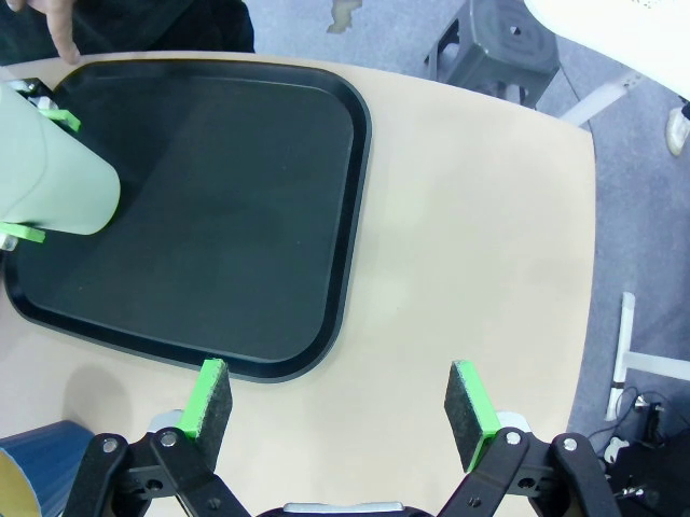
I'd like to know the distance between the tumbler near x=49, y=178 and point x=108, y=79.
[A] 192 mm
[B] 920 mm
[C] 88 mm
[D] 420 mm

A

So how far away from us is the tumbler near x=49, y=178 in this picture?
[A] 700 mm
[B] 186 mm
[C] 361 mm

B

What depth does the camera see point x=108, y=79 at?
[A] 186 mm
[B] 309 mm

B

What's the spatial distance between point x=392, y=439 and point x=363, y=397?
[A] 47 mm
[B] 23 mm
[C] 11 mm

A

Depth to point x=363, y=397, please.
[A] 1141 mm
[B] 593 mm
[C] 308 mm
[D] 2193 mm

C

How far back from the lens is point x=300, y=61?
[A] 188 mm
[B] 113 mm
[C] 314 mm

C

Along the viewing direction, how far away is point x=392, y=439?
[A] 307 mm
[B] 647 mm

A

Report the depth value at point x=499, y=186.
[A] 70 mm
[B] 326 mm
[C] 151 mm

B

